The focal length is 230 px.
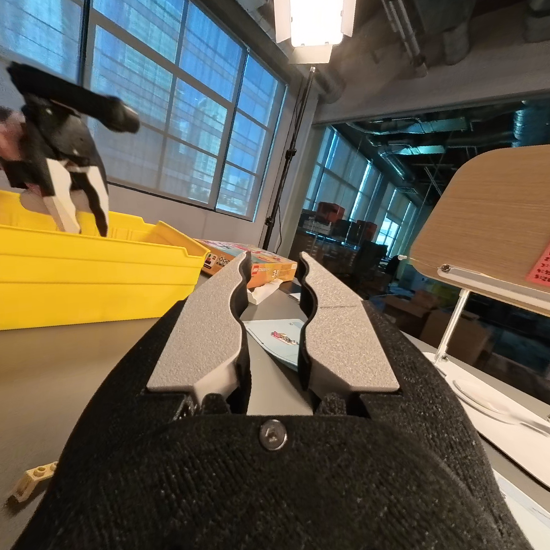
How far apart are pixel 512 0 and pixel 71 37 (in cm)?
378.7

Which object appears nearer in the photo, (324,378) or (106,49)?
(324,378)

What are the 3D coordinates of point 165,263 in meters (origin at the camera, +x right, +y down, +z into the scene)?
(-0.131, -0.014, 0.276)

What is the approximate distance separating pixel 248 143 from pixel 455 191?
11.746 feet

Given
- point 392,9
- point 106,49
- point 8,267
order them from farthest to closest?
point 106,49 → point 392,9 → point 8,267

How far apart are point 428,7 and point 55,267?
9.816 feet

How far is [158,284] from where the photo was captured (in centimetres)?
28.3

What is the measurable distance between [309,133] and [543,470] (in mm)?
4121

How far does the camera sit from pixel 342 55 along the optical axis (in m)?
3.034

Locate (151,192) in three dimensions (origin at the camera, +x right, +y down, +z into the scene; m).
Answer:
(-1.451, -0.975, 2.722)

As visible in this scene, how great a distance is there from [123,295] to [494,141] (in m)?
4.927

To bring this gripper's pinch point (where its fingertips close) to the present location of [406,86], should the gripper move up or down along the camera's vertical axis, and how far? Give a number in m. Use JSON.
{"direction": "up", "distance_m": 2.101}

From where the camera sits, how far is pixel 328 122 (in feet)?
10.933

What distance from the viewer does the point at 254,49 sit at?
2.947 meters

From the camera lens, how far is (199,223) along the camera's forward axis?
321.7cm

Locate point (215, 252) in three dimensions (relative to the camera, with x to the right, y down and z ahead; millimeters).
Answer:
(-139, -52, 536)

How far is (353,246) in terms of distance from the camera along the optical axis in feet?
15.941

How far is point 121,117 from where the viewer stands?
26.1 centimetres

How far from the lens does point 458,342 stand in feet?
7.494

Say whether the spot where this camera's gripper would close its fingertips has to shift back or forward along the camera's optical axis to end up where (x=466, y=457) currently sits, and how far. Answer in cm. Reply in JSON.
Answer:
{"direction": "back", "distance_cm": 10.3}

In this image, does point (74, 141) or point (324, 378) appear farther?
point (74, 141)

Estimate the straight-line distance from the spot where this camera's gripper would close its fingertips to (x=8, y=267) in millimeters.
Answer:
226

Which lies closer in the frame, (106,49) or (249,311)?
(249,311)

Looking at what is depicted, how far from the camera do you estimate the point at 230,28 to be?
269.3 cm

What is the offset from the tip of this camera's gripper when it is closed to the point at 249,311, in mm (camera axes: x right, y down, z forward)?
(-45, 79, 261)

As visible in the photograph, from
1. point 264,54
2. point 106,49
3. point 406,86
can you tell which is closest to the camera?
point 106,49

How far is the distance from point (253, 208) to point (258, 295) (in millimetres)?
3547
